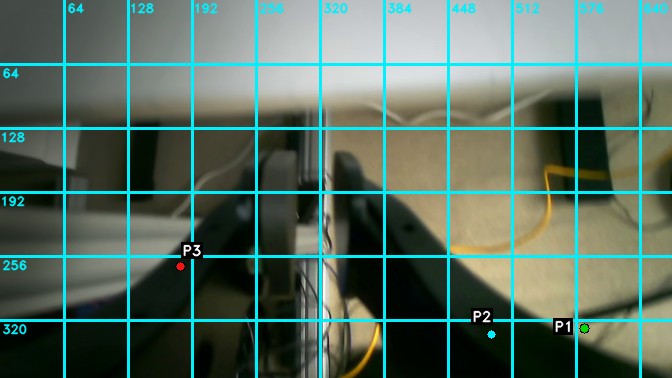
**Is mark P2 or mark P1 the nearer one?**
The nearer one is mark P2.

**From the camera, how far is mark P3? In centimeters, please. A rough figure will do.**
Roughly 7 centimeters from the viewpoint.

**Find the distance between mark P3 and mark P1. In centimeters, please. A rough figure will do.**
Around 93 centimeters, point to point.

